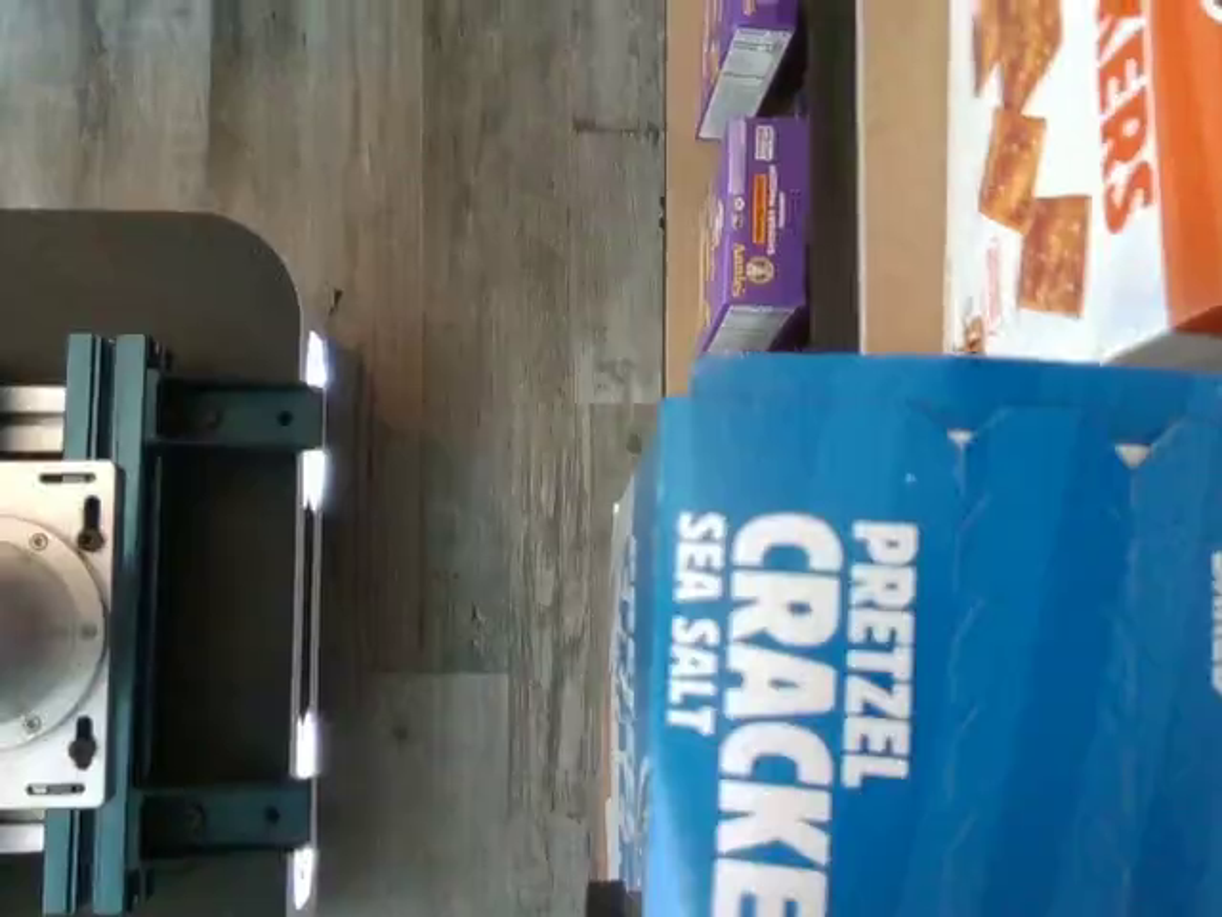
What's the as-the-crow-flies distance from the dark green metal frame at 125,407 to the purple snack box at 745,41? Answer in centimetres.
51.1 cm
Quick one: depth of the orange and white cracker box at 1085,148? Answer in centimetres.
25.2 cm
